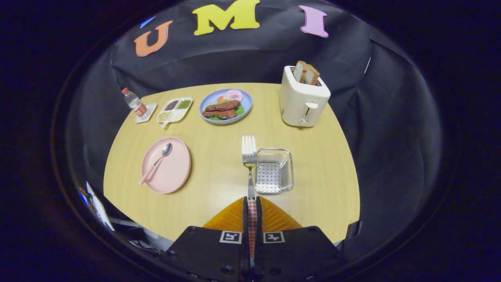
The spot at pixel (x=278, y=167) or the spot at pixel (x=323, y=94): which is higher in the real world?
the spot at pixel (x=323, y=94)
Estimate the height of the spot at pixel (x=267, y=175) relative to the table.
0.022 metres
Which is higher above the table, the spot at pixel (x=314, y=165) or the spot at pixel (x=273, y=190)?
the spot at pixel (x=273, y=190)
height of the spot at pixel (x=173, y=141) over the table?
0.018 metres
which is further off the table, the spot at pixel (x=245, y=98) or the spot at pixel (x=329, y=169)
the spot at pixel (x=245, y=98)
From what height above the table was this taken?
0.339 metres
